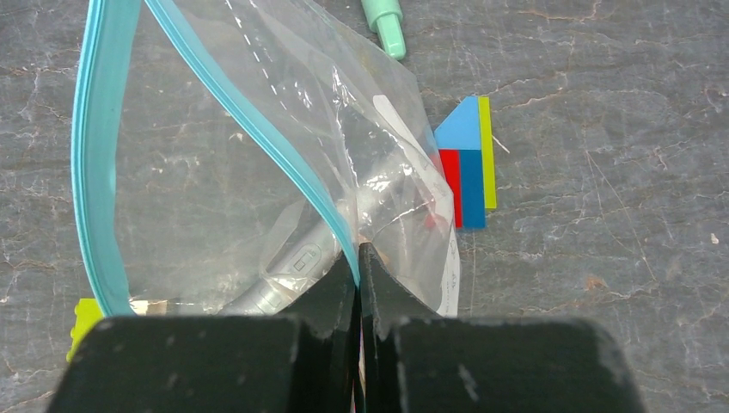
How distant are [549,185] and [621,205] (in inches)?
2.67

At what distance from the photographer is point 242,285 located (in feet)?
0.99

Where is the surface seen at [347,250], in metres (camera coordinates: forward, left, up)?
(0.122, 0.005, -0.014)

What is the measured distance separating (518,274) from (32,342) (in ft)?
1.28

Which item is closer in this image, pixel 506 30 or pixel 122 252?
pixel 122 252

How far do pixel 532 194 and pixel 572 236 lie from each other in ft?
0.16

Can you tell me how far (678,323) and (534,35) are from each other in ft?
0.96

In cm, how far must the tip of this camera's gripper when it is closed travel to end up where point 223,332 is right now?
11.7

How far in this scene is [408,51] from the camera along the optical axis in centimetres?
35.2

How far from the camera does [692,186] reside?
1.122 feet

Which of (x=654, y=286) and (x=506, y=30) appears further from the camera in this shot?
(x=506, y=30)

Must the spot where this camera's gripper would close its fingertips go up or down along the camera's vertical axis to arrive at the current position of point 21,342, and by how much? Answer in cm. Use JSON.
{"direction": "down", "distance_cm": 8.6}

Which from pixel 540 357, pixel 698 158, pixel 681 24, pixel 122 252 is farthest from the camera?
pixel 681 24

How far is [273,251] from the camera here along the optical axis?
30.7 cm

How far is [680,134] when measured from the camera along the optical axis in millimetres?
352

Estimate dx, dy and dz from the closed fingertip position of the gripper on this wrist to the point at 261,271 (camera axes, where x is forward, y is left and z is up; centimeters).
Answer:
(15.4, 8.1, -3.5)

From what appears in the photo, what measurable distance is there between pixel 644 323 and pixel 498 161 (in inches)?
7.27

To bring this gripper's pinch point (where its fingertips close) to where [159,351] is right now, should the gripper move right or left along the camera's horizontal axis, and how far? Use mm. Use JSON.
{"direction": "left", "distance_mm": 16}

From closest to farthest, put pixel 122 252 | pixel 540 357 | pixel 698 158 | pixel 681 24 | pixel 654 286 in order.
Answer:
pixel 540 357 < pixel 122 252 < pixel 654 286 < pixel 698 158 < pixel 681 24

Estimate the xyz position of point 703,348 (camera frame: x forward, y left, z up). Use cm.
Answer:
(31.3, -28.9, -11.9)

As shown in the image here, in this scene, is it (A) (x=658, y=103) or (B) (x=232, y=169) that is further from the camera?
(A) (x=658, y=103)

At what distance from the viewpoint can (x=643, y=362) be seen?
30.7 cm

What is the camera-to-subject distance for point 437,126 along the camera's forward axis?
33.8cm

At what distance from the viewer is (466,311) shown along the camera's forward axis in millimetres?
307

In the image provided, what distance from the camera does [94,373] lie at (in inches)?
1.23

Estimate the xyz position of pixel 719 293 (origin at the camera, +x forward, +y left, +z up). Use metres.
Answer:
(0.323, -0.313, -0.075)

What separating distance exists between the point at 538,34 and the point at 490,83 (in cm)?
7.6
